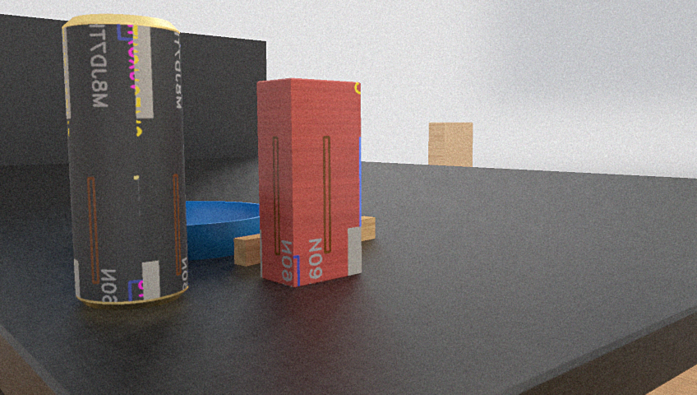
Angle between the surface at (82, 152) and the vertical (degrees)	0
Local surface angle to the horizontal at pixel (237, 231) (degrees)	82
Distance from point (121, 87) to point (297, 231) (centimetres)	11.2
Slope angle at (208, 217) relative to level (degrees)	72
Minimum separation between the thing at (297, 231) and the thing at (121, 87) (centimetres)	4.3
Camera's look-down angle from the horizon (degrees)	6
